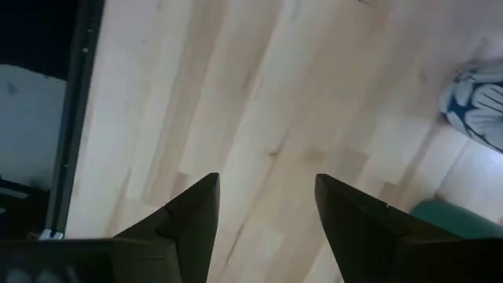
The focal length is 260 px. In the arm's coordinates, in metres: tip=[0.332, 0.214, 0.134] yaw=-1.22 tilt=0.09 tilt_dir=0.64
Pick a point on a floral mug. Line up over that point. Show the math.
Floral mug: pixel (472, 95)
Where the gripper would land: (265, 120)
Gap right in the image ≈ 0.162 m
Gap up in the image ≈ 0.028 m
Image right, in the arm's axes = (cos(yaw), sin(yaw)) = (cos(-1.22), sin(-1.22)) = (0.344, -0.939)
Image up, in the arm's axes = (-sin(yaw), cos(yaw)) = (0.939, 0.344)
Move = gap right · image right + gap up · image up = 0.162 · (0.344, -0.939) + 0.028 · (0.939, 0.344) = (0.082, -0.142) m
Target = tip + move = (0.332, 0.214) + (0.082, -0.142) = (0.414, 0.072) m
Length of the move = √(0.082² + (-0.142)²) = 0.164 m
Lined up before the move (within 0.02 m)? 0.164 ≥ 0.02, so no
